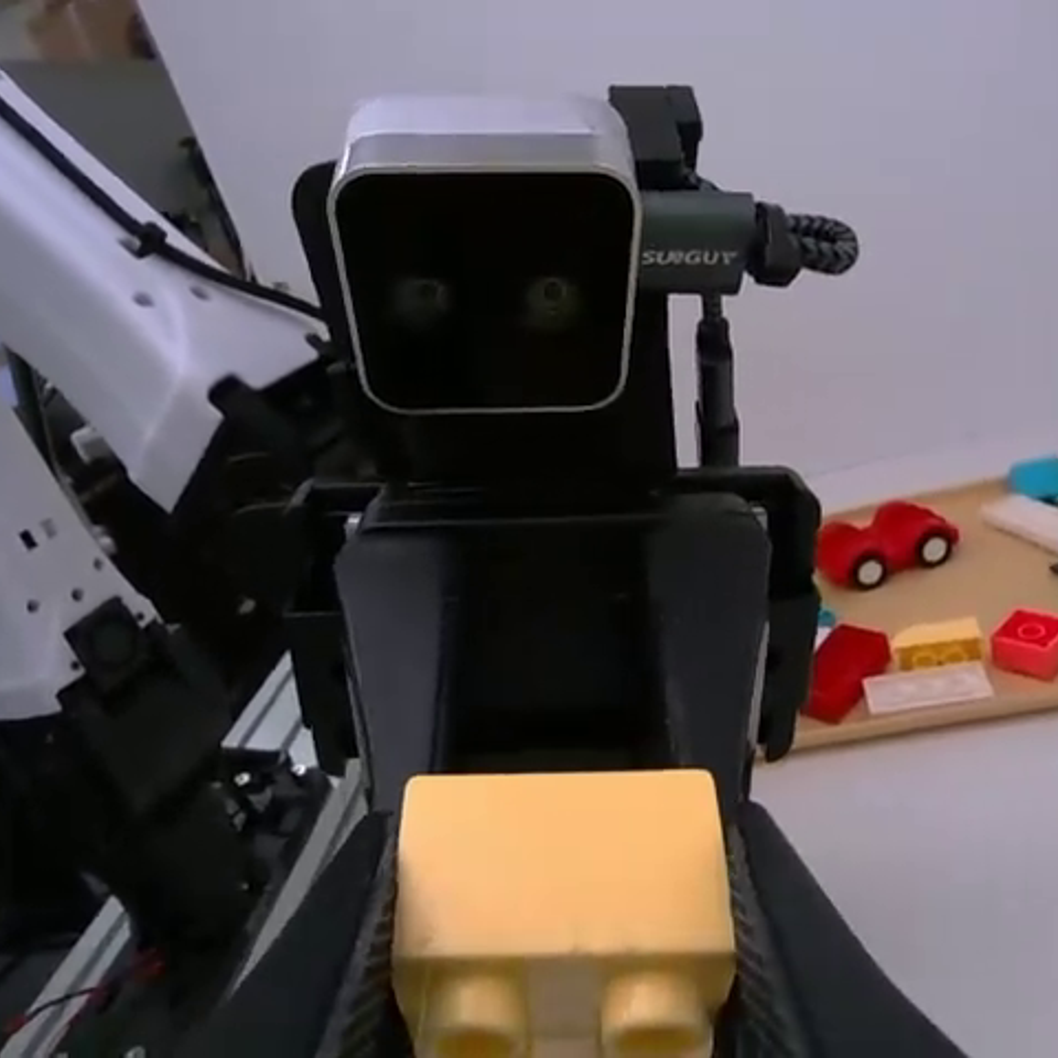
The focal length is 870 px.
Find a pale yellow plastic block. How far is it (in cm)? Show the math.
Position in the image: (565, 926)
Endpoints: (397, 914), (730, 914)
Size in pixels = 730 - 397 = 333 px
Real size ≈ 3.1 cm
Distance from the camera = focal length · real size / size in pixels = 870 · 3.1 / 333 = 8.1 cm
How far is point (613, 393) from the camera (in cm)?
12.8
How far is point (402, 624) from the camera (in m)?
0.130
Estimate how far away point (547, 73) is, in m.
0.704
